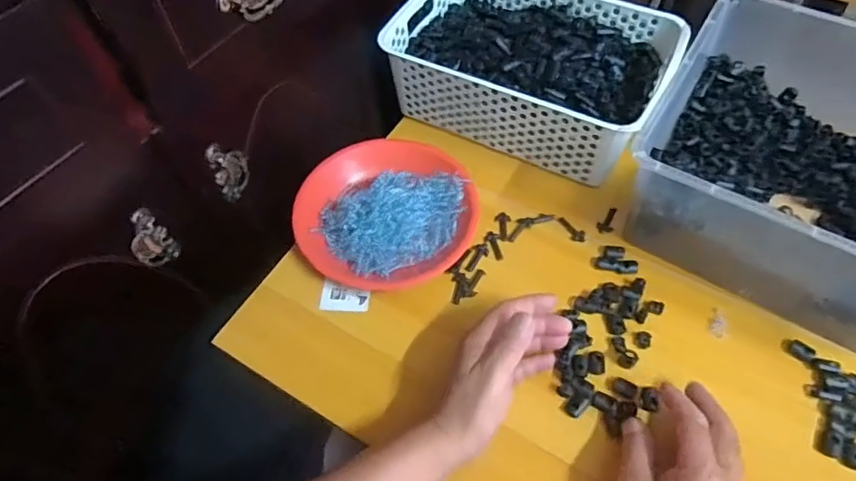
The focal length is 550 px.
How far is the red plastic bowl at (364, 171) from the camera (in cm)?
58.8
